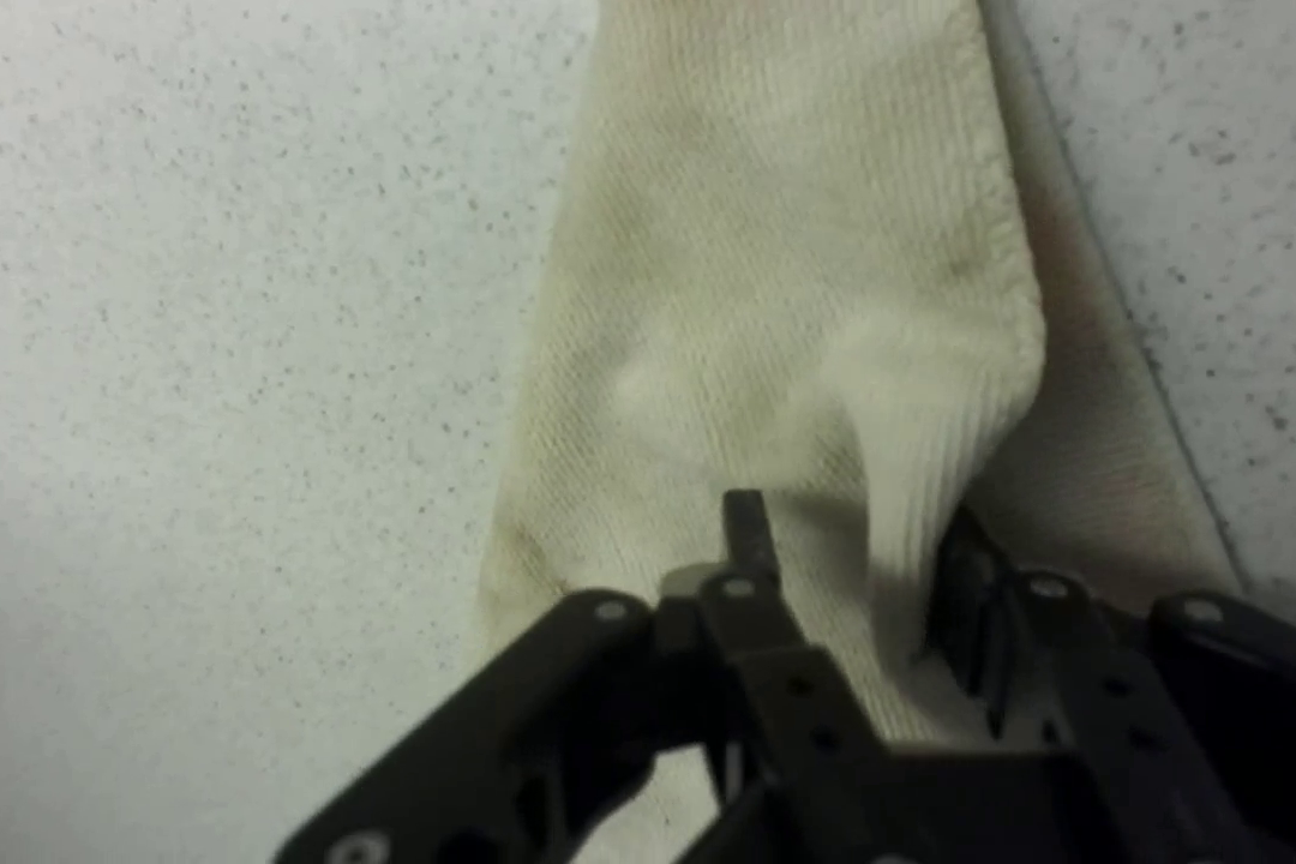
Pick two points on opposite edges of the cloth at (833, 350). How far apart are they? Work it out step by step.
True size ≈ 12.7 cm
Edge pixels: (542, 290), (1165, 420)
Size in the image = √((1165 − 542)² + (420 − 290)²) = 636 px
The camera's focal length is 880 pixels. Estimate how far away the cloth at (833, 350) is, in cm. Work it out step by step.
Depth = focal length × true size ÷ size in the image = 880 × 12.7 ÷ 636 = 17.6 cm
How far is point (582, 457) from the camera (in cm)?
20.8
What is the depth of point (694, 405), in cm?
19.0
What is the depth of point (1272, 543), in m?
0.157
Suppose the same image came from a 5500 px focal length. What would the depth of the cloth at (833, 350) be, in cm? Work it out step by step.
Depth = focal length × true size ÷ size in the image = 5500 × 12.7 ÷ 636 = 109.8 cm
